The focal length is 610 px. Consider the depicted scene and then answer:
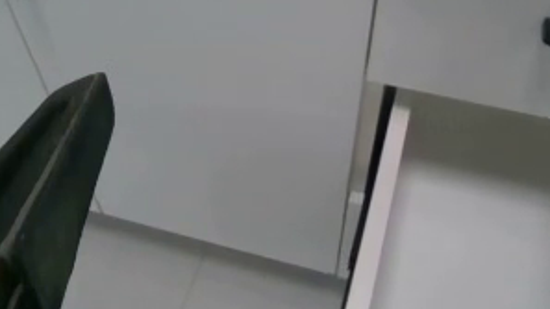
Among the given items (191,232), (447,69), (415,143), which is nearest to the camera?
(447,69)

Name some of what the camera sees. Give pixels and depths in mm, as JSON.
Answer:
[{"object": "cabinet doors", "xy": [167, 19], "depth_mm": 612}]

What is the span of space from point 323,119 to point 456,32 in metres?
0.196

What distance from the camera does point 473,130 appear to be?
789 millimetres

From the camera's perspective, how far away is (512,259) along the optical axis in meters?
0.686

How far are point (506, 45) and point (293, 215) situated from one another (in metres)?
0.424

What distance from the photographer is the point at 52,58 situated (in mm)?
716

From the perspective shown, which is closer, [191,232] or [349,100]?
[349,100]

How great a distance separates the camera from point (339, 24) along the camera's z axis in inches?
21.89

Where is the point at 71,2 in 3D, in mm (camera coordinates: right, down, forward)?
(-214, -159, 629)

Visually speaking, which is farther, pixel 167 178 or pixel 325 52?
pixel 167 178

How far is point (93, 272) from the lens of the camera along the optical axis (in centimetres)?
108.3

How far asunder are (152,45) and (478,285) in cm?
44.2

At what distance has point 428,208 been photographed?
2.372 feet

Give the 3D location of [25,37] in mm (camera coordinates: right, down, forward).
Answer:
(-290, -135, 698)

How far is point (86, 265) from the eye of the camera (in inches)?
42.91

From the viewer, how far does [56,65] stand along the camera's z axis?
72.4cm

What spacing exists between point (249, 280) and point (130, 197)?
0.880 feet
